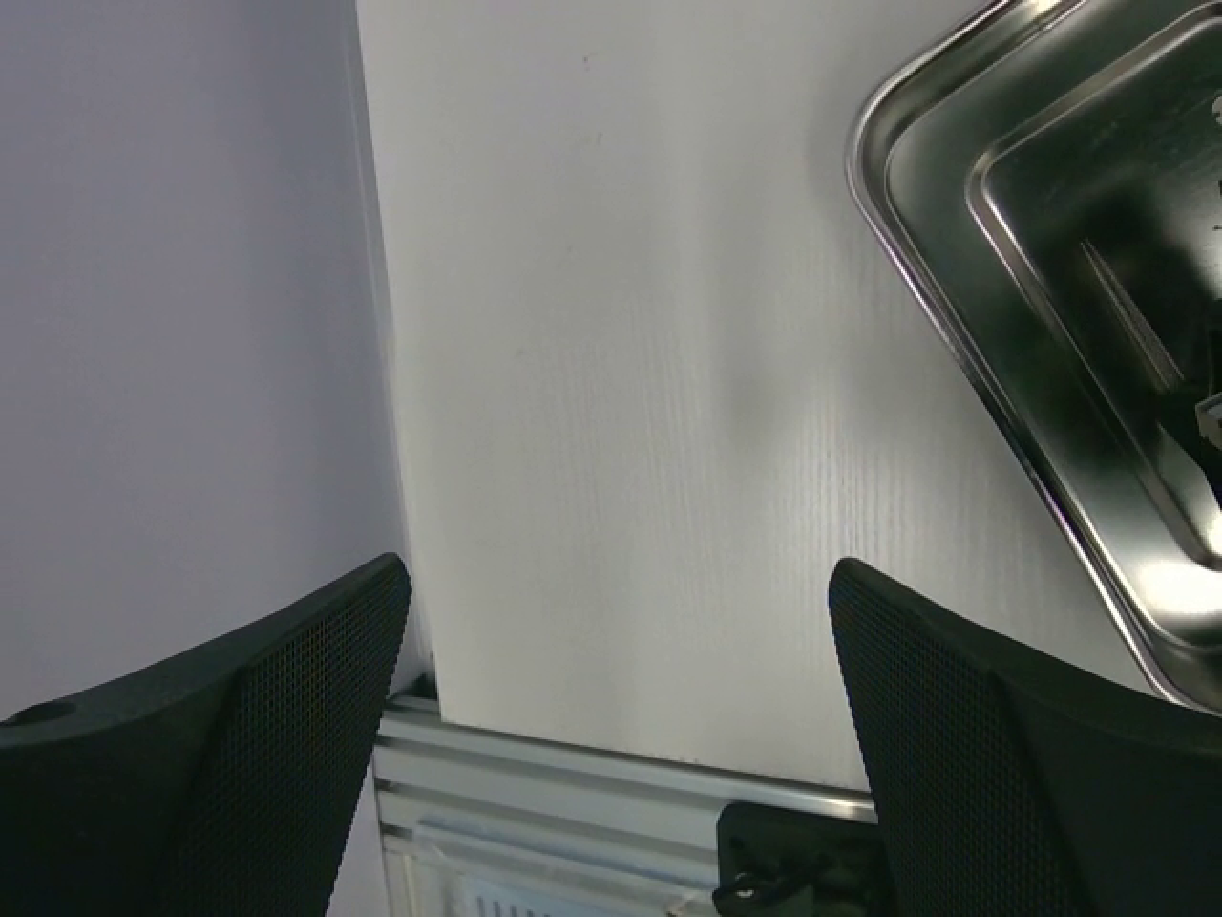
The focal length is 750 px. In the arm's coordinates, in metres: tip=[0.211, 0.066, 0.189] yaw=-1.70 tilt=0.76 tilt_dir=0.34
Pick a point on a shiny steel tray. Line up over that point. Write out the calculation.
Shiny steel tray: pixel (1037, 161)
Going straight down, the gripper lands at: (792, 437)
Gap right in the picture ≈ 0.081 m
Gap up in the picture ≈ 0.102 m
Picture right, in the arm's axes = (cos(yaw), sin(yaw)) = (cos(-1.70), sin(-1.70)) = (-0.129, -0.992)
Picture up, in the arm's axes = (-sin(yaw), cos(yaw)) = (0.992, -0.129)
Move = gap right × picture right + gap up × picture up = 0.081 × (-0.129, -0.992) + 0.102 × (0.992, -0.129) = (0.091, -0.094) m
New position = tip + move = (0.211, 0.066) + (0.091, -0.094) = (0.302, -0.028) m
Distance to move = √(0.091² + (-0.094)²) = 0.131 m
Lined up before the move (within 0.02 m)? 0.131 ≥ 0.02, so no
